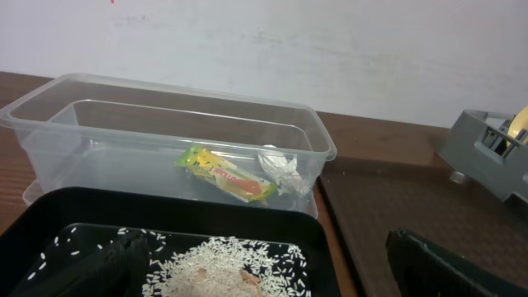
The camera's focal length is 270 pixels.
Prompt: Okay, and how long is the snack wrapper located at x=211, y=168? I need it in cm. Number only.
Response: 10.2

Prompt: What distance is there between the black tray located at x=97, y=210 and the snack wrapper located at x=211, y=168? I need it in cm. Number only.
Response: 12.0

Prompt: Tell me the distance between the camera and the black tray located at x=97, y=210. I need it in cm. Number only.
Response: 26.3

